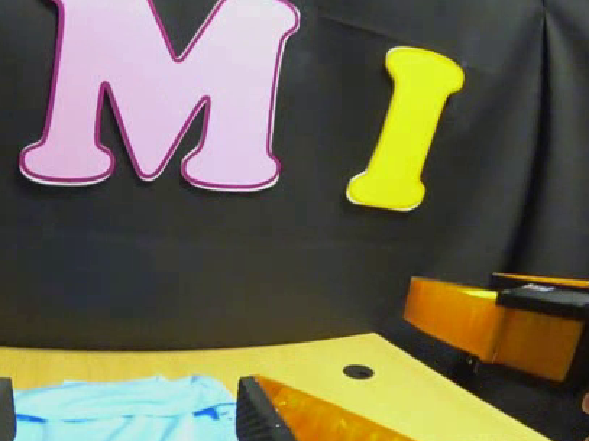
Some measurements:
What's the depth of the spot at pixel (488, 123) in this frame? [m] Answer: 0.872
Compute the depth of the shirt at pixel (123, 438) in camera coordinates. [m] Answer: 0.461
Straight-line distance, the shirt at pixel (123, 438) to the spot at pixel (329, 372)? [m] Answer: 0.363
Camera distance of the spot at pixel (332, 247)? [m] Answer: 0.772
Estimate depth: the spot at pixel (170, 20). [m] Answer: 0.517
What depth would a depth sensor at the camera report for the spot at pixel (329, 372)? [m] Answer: 0.731
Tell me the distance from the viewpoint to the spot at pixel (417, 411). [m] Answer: 0.628
